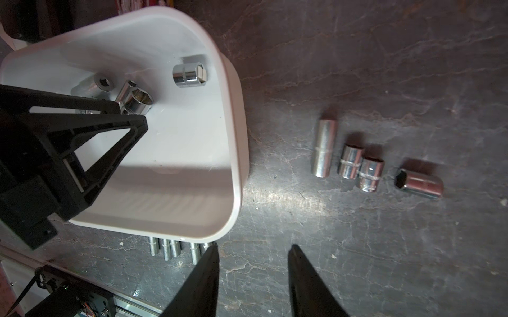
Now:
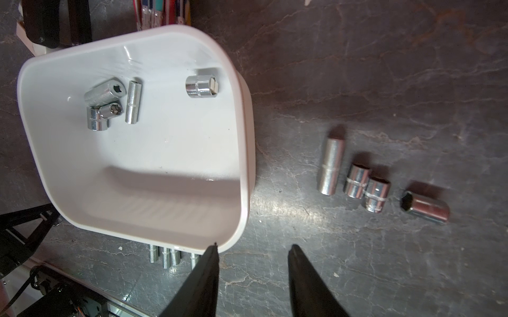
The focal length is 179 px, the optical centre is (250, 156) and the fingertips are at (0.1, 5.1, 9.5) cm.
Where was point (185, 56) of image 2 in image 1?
[170, 42]
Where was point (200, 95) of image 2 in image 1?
[188, 84]
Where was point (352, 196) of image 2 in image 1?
[346, 177]
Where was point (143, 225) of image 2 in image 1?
[141, 219]
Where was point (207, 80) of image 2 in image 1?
[194, 68]
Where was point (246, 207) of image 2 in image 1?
[239, 196]
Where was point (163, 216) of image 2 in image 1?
[160, 209]
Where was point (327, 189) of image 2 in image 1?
[321, 171]
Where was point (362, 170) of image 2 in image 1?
[356, 150]
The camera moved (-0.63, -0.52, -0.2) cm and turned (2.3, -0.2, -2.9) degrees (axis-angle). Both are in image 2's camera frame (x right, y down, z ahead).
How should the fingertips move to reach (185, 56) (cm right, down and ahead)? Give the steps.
Same point in image 1: (170, 42)
Lens distortion: small
Corrected for the turn = (170, 42) rotated by (-2.3, 0.2, 2.9) degrees = (178, 48)
Shift in y = 48 - 56 = -8 px, too small to triangulate
Depth: about 15.3 cm
Right of the camera: about -5.6 cm
Down from the camera: about -8.0 cm
Offset = (right, down, depth) - fingertips = (-5.6, -8.0, 15.3) - (0.1, 5.1, 9.5) = (-5.7, -13.1, 5.8) cm
Between the fingers? no
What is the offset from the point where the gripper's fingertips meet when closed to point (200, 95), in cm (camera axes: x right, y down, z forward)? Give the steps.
Same point in image 1: (188, 84)
Lens distortion: small
Corrected for the turn = (188, 84) rotated by (-2.3, 0.2, 2.9) degrees = (193, 89)
Shift in x = 193 - 200 = -7 px, too small to triangulate
Depth: about 18.2 cm
Right of the camera: about -5.2 cm
Down from the camera: about -5.8 cm
Offset = (right, down, depth) - fingertips = (-5.2, -5.8, 18.2) - (0.1, 5.1, 9.5) = (-5.3, -10.9, 8.7) cm
Between the fingers? no
